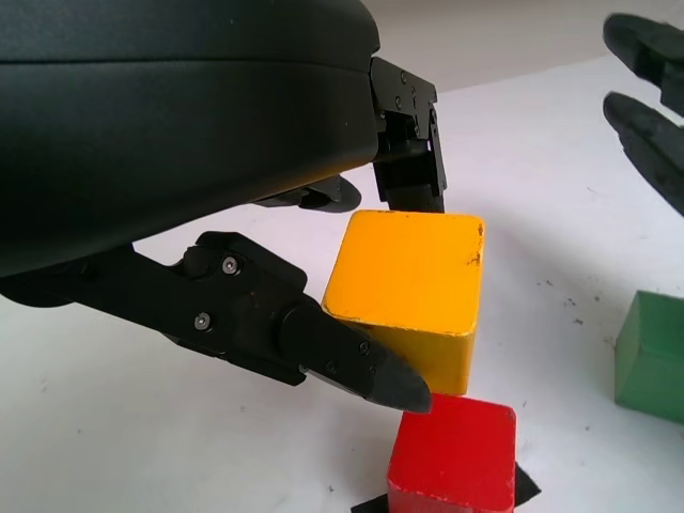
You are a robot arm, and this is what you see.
the point at column 166, row 488 or the point at column 667, row 269 in front ... the point at column 166, row 488
depth of the point at column 317, row 222 ... 31.0 cm
the point at column 73, row 363/the point at column 497, row 151 farther from lens ... the point at column 497, row 151
the point at column 19, row 350 observed depth ... 24.5 cm
measured depth of the point at column 452, row 92 ... 42.7 cm
